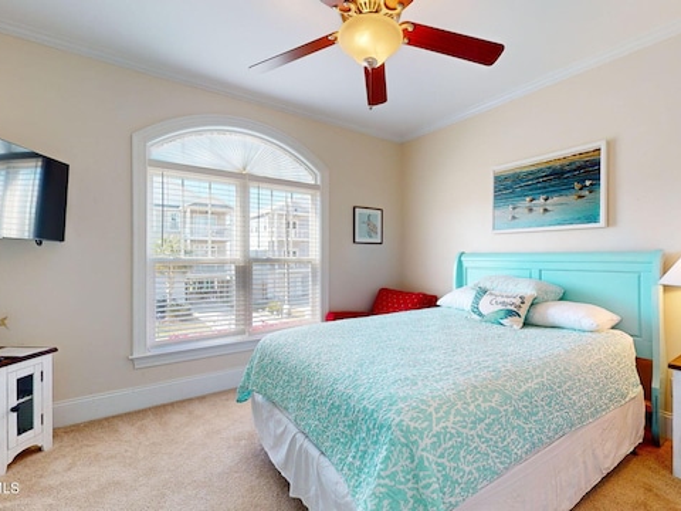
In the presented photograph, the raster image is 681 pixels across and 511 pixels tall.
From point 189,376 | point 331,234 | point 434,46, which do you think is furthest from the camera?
point 331,234

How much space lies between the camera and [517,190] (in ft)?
10.1

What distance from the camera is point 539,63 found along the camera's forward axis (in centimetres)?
263

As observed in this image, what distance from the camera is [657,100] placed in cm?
226

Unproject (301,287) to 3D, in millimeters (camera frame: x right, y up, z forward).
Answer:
(-402, -342, 3805)

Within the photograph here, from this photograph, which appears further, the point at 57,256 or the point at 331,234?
the point at 331,234

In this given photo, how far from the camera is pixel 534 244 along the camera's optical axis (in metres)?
2.98

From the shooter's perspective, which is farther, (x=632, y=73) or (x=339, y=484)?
(x=632, y=73)

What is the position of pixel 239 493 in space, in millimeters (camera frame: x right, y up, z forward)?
(-516, -1227, 1859)

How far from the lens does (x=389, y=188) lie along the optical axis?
4.35 m

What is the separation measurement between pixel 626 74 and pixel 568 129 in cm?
49

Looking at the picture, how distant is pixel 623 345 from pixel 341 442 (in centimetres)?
183

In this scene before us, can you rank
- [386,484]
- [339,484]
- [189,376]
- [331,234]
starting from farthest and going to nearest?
[331,234], [189,376], [339,484], [386,484]

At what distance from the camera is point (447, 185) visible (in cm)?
381

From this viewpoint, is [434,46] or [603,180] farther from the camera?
[603,180]

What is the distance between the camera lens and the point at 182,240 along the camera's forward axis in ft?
10.4

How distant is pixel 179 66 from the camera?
2894 millimetres

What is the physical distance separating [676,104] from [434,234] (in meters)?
2.26

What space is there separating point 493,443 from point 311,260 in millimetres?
2787

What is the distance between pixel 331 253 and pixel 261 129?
1.42 meters

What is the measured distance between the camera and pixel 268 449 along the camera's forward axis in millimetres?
1977

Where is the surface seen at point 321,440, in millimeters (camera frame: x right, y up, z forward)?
(-74, -769, 1471)

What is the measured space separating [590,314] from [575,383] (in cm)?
77
